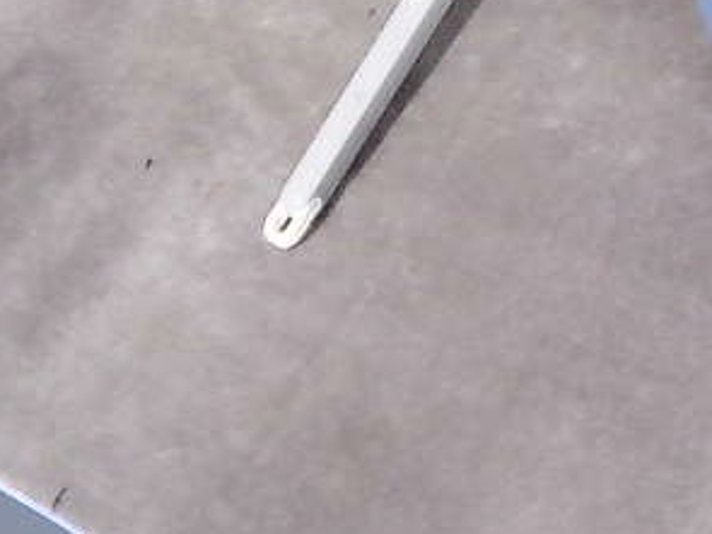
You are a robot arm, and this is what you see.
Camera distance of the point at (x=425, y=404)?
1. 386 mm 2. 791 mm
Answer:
1
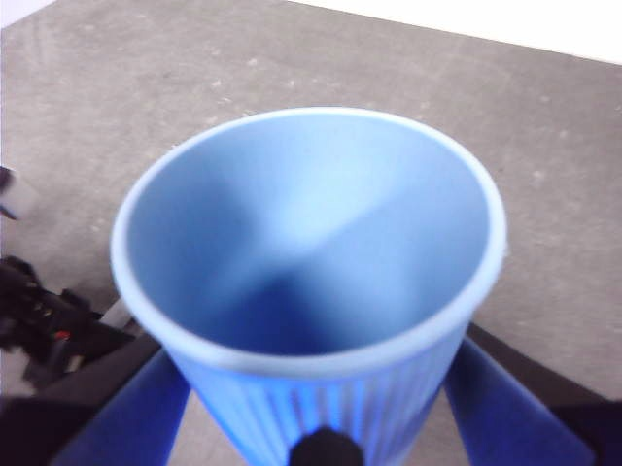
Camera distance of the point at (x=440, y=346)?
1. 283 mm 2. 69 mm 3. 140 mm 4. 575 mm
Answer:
2
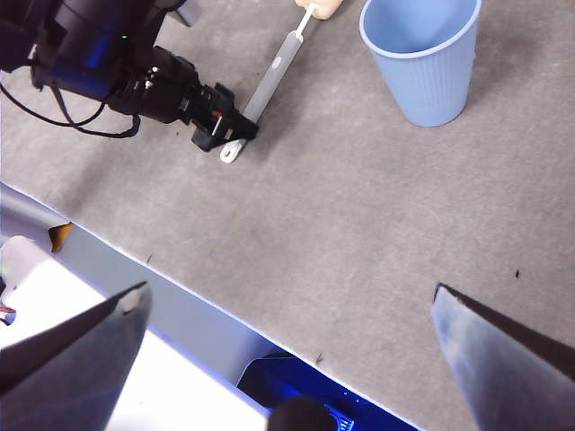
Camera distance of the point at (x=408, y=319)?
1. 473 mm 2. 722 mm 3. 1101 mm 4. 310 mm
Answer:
4
